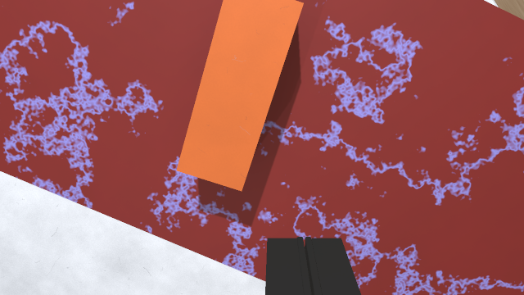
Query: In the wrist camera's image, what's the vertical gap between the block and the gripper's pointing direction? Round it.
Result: 5 centimeters up
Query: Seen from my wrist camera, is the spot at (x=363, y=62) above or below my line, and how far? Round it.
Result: 6 centimeters up
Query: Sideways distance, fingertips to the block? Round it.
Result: 3 centimeters left
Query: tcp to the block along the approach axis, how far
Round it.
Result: 11 centimeters
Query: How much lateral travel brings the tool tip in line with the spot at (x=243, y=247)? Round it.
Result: 4 centimeters left
